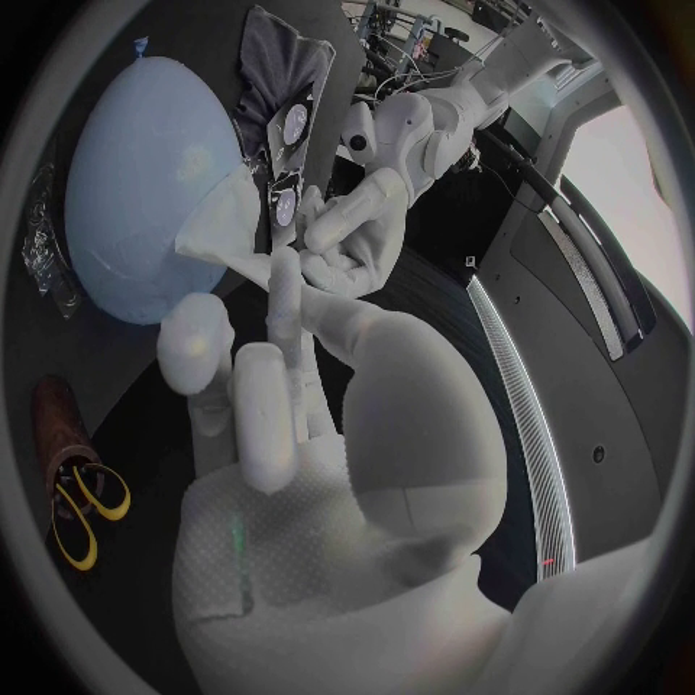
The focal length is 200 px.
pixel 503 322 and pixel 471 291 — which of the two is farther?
pixel 471 291

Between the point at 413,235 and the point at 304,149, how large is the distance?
2203 mm

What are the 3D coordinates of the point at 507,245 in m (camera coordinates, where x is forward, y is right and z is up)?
(1.714, 1.981, 0.976)

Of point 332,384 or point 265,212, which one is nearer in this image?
point 265,212

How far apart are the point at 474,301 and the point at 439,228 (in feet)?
2.855

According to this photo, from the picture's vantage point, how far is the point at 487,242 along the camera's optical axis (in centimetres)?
207.5

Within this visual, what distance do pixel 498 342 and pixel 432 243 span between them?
1.330 m

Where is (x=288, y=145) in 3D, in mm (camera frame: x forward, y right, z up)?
(342, -121, 366)

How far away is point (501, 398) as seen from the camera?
1.117m

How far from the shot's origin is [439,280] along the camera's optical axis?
1952 mm

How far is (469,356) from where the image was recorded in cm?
125.3

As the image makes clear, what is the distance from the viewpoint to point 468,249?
217.2 centimetres

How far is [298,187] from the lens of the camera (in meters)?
0.451

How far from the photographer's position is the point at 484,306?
1.813 meters

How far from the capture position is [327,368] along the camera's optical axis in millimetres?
759

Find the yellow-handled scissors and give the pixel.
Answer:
(89,562)

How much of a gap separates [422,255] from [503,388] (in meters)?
1.624

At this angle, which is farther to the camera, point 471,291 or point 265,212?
point 471,291
